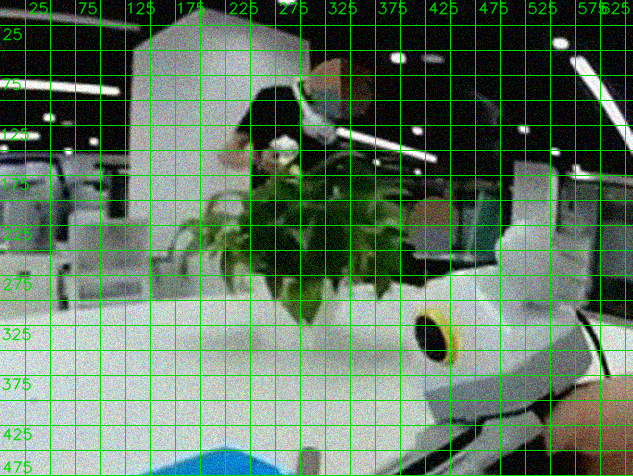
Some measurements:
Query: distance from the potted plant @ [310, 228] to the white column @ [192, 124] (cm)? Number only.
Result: 270
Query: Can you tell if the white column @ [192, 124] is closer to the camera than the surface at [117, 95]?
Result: yes
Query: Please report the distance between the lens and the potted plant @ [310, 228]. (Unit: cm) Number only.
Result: 74
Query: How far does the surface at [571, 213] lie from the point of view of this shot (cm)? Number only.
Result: 540
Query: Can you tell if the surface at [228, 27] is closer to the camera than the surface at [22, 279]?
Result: no
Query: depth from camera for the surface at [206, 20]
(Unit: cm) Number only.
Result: 316
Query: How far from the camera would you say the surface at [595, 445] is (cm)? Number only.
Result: 18
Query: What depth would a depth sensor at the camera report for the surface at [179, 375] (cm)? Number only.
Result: 67
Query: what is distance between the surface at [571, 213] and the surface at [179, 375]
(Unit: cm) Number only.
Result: 571
